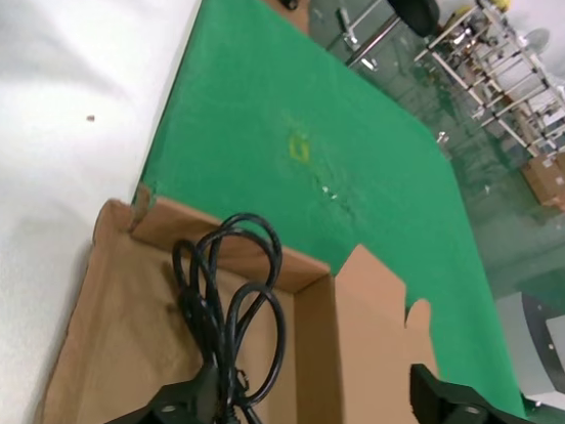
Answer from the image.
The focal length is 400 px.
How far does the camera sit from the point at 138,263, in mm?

311

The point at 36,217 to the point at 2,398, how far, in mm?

123

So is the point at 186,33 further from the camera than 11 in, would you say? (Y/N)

Y

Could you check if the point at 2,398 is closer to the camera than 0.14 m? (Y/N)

N

